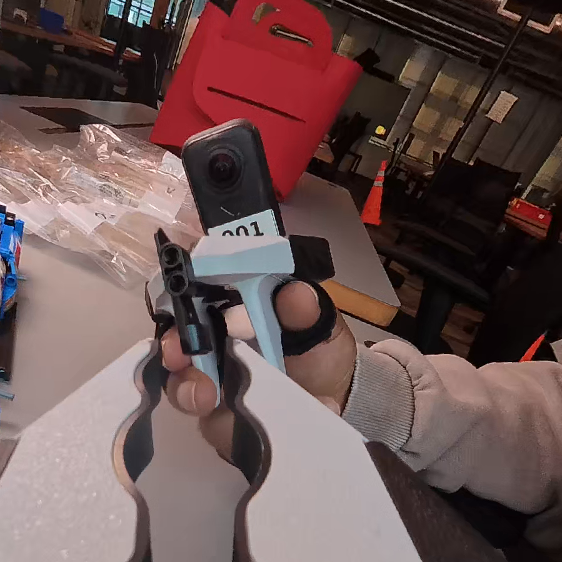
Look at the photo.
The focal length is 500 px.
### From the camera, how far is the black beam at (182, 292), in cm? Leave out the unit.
14.6

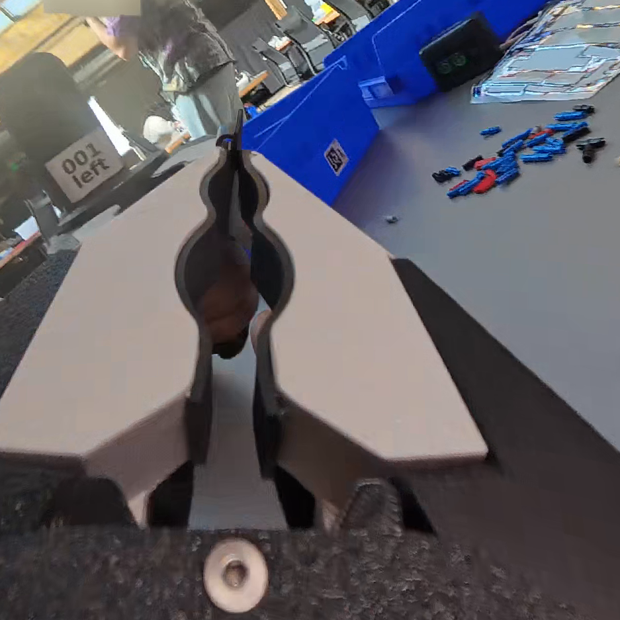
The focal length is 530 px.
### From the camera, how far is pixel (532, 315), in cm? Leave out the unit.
26.6

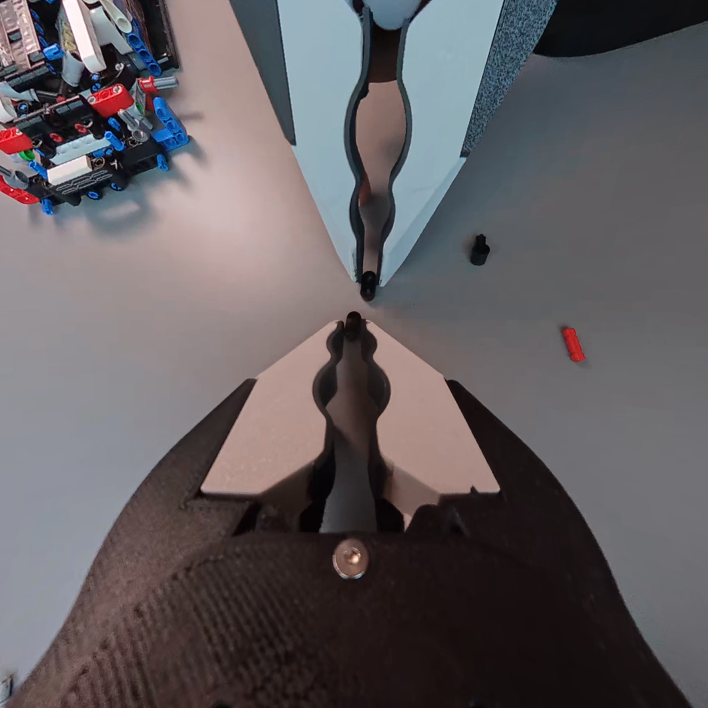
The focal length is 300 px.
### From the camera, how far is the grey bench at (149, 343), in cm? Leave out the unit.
17.1

